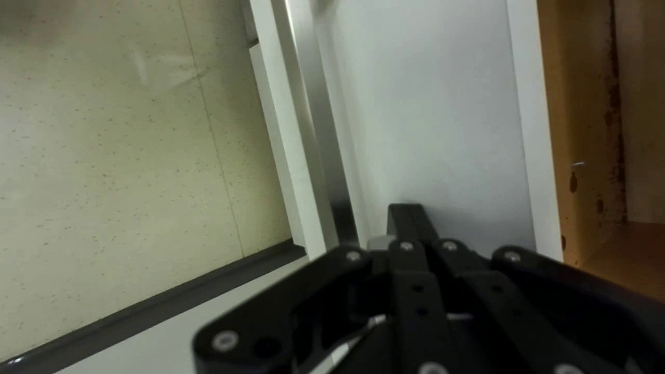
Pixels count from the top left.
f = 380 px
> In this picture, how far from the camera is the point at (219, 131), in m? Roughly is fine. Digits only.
0.92
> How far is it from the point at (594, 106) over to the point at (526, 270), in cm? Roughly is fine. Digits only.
45
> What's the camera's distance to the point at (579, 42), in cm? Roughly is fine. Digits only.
43
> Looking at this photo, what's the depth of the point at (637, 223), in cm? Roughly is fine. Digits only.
52
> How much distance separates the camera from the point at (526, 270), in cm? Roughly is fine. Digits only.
11
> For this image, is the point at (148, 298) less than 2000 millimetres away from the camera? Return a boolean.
true
